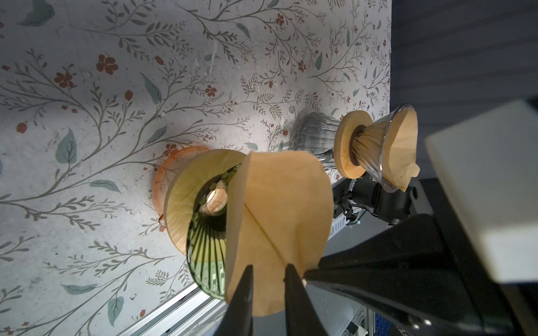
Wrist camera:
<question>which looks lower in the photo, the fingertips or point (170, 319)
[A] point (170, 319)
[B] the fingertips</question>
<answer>[A] point (170, 319)</answer>
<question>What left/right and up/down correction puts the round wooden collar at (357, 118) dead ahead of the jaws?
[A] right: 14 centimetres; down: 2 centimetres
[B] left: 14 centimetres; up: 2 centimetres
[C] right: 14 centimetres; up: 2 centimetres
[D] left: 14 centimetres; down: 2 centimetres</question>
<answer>[C] right: 14 centimetres; up: 2 centimetres</answer>
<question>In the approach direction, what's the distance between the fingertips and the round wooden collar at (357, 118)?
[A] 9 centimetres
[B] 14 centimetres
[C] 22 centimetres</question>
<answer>[C] 22 centimetres</answer>
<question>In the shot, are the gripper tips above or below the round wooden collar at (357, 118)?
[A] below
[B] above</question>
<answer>[A] below</answer>
